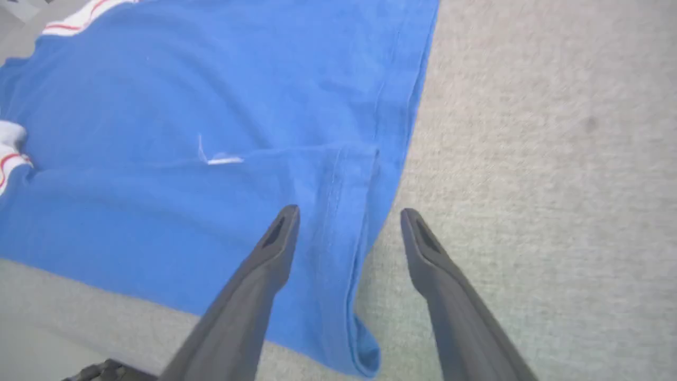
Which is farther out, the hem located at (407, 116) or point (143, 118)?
That's point (143, 118).
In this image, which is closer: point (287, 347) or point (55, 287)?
Point (287, 347) sits closer.
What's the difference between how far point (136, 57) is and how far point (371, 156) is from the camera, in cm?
About 7.3 cm further away.
